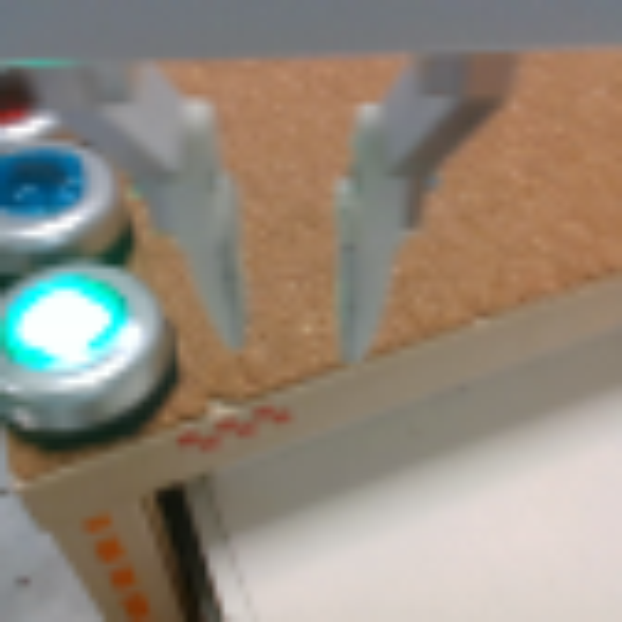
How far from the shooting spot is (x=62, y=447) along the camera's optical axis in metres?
0.292

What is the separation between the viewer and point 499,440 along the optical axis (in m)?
0.418

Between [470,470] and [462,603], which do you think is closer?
[462,603]

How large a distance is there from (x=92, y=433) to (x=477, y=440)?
0.213 meters

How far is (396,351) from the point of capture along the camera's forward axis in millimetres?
323

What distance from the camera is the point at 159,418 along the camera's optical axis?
30.1 centimetres

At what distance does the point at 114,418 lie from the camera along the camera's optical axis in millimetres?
285

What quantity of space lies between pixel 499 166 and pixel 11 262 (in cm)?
23.5

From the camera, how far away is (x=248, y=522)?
392 millimetres

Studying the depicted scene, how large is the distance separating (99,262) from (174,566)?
0.551 feet

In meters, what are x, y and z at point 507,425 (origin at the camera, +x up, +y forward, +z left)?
(-0.062, 0.424, -0.102)

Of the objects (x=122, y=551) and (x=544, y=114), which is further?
(x=544, y=114)

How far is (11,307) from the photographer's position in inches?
11.42

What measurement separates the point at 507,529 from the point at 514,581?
0.026 metres

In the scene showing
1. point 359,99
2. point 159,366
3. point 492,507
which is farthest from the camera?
point 359,99

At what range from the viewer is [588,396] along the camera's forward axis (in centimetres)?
43.5

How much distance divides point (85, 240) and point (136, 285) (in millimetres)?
38

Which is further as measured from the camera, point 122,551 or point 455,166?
point 455,166

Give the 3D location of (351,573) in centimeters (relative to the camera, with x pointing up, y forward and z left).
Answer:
(-12.5, 37.4, -1.6)

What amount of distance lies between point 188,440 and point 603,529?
0.213m

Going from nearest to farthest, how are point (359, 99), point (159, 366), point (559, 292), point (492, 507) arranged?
point (159, 366)
point (559, 292)
point (492, 507)
point (359, 99)

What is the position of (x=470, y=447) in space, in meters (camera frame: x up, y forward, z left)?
(-0.072, 0.416, -0.081)

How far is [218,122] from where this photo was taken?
1.388ft
